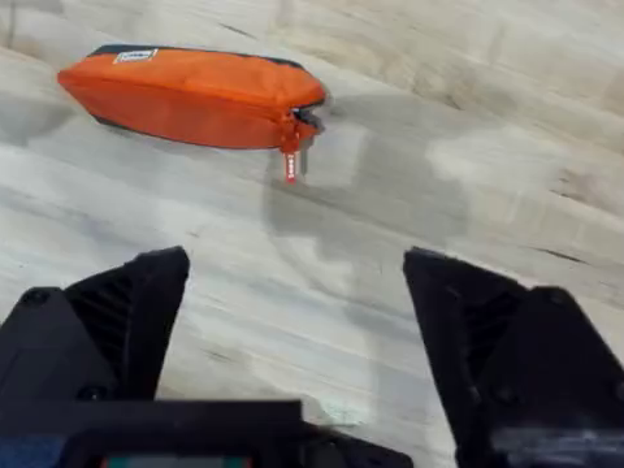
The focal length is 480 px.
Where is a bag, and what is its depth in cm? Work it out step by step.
Pixel: (224, 99)
Opposite edges: (86, 57), (318, 130)
Span in pixels = sqrt((318 - 86)**2 + (130 - 57)**2) = 243 px
Physical span ~ 21.0 cm
Depth = focal length * physical span / span in pixels = 480 * 21.0 / 243 = 41.5 cm
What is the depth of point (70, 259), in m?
0.516
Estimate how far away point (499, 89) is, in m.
0.465
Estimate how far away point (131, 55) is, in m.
0.421
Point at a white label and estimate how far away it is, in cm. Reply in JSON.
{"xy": [134, 56], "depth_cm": 41.7}
